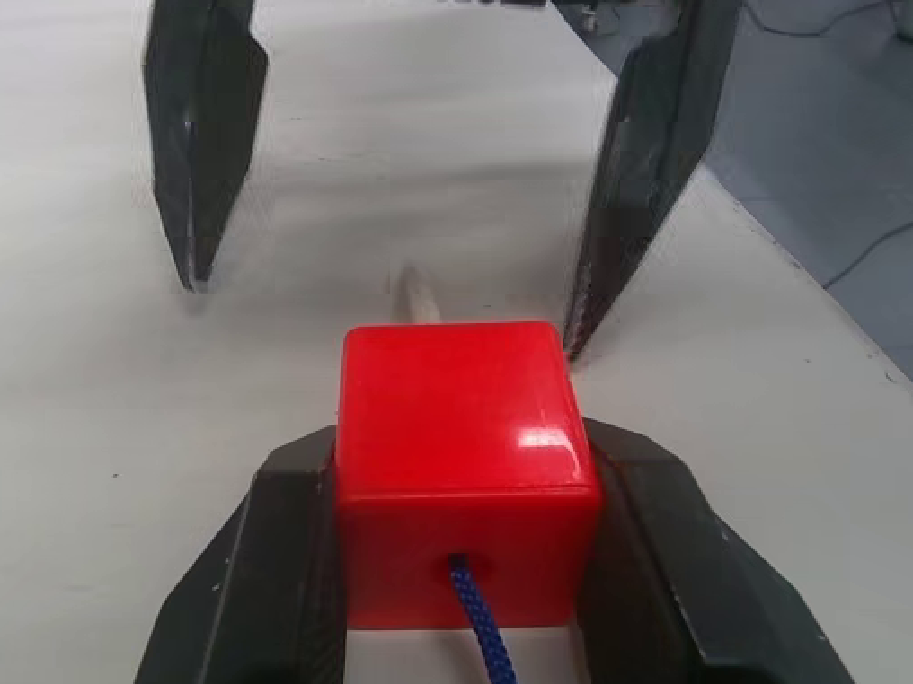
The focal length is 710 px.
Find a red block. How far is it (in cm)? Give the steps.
Position in the image: (466, 471)
Edge pixels: (337, 478), (597, 473)
Size in the image = √((597 - 337)² + (478 - 473)²) = 260 px
Physical size ≈ 2.9 cm
Depth = focal length · physical size / size in the image = 710 · 2.9 / 260 = 7.9 cm
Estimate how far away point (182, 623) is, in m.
0.063
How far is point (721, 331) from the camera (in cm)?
13.0
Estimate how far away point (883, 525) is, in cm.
10.1
